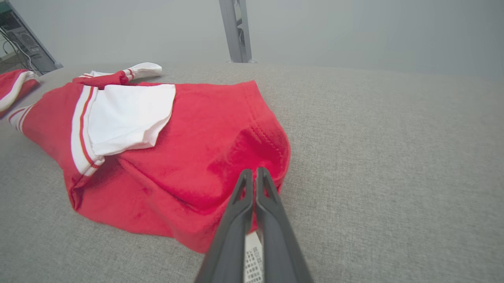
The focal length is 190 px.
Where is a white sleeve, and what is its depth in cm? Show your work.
Pixel: (130, 114)
Edges: (88, 120), (168, 119)
Size in the image = sqrt((168 - 88)^2 + (120 - 119)^2) = 80 px
Actual size: about 7.8 cm
Depth = focal length * actual size / size in the image = 190 * 7.8 / 80 = 18.5 cm
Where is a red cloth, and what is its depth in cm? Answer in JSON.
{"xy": [156, 192], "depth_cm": 15.1}
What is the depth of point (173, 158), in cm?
17.4
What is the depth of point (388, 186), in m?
0.150
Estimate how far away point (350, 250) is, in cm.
12.5
